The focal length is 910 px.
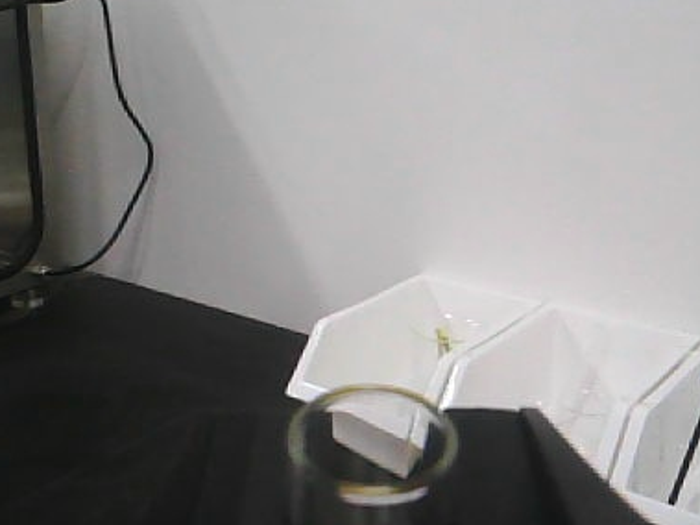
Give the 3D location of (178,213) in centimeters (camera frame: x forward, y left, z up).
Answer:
(127.0, 23.8, 6.8)

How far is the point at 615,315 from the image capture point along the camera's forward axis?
913 millimetres

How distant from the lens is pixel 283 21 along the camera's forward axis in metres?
1.081

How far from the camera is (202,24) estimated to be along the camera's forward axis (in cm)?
116.3

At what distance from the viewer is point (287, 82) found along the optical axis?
1099 millimetres

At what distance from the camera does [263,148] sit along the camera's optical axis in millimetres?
1149

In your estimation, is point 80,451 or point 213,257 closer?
point 80,451

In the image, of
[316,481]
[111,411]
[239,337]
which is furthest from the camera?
[239,337]

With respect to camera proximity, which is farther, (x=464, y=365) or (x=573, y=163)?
(x=573, y=163)

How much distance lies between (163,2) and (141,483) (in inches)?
25.64

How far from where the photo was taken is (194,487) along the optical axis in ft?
0.338

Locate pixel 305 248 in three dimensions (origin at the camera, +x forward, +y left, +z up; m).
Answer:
(1.143, 0.055, 0.017)

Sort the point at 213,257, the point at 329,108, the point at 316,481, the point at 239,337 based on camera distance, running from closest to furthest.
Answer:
the point at 316,481 → the point at 329,108 → the point at 239,337 → the point at 213,257

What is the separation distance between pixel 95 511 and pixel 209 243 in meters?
0.512

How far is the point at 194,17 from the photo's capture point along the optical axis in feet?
3.826

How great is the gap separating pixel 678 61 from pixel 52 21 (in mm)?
904

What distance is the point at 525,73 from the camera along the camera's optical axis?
0.909 metres

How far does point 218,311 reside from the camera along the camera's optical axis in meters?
1.250

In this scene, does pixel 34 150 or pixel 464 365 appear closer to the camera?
pixel 464 365

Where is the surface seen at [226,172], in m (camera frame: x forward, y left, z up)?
(1.196, 0.162, 0.117)

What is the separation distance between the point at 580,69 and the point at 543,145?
0.084 metres

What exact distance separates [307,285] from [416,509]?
3.492ft

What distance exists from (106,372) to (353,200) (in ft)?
1.145
